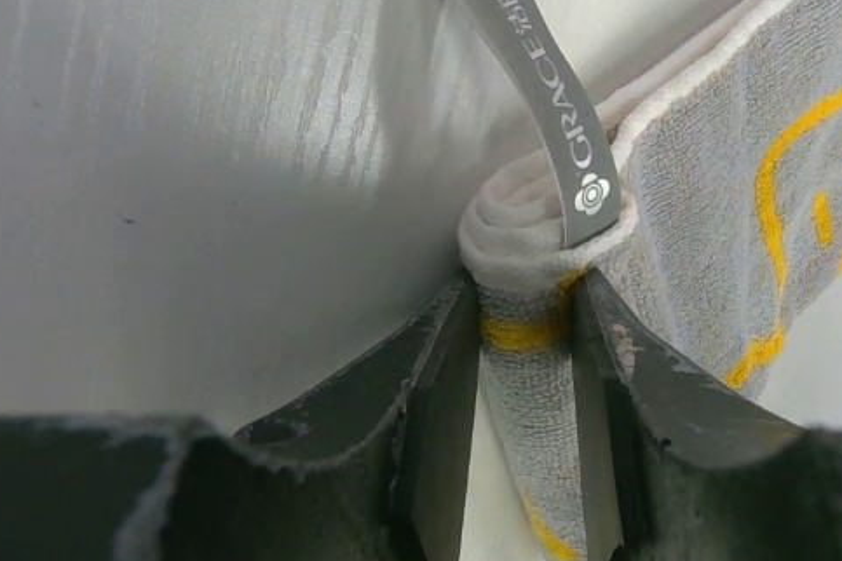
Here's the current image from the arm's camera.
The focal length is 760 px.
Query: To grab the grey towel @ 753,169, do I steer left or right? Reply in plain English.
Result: Compared with the jaws, the grey towel @ 753,169 is off to the right.
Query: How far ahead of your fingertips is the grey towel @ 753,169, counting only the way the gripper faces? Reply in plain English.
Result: The along-axis distance from the fingertips to the grey towel @ 753,169 works out to 5.3 centimeters.
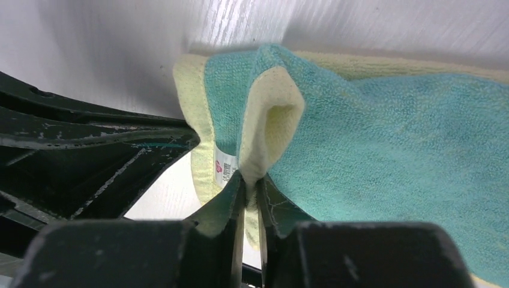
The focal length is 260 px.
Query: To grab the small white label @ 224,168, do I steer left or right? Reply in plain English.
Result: Compared with the jaws, the small white label @ 224,168 is off to the left.
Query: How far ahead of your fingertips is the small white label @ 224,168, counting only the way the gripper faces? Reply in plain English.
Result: The along-axis distance from the fingertips to the small white label @ 224,168 works out to 1.0 centimeters.
